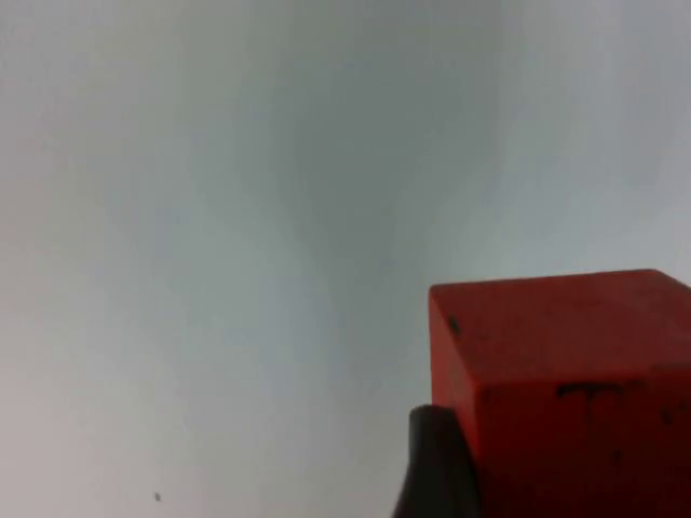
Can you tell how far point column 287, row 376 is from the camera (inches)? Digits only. 10.6
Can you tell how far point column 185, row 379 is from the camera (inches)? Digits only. 10.6
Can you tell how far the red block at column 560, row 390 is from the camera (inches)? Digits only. 3.9
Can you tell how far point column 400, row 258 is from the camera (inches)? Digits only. 10.2
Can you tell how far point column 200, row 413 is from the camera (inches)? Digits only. 10.7
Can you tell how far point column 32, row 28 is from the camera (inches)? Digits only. 9.5
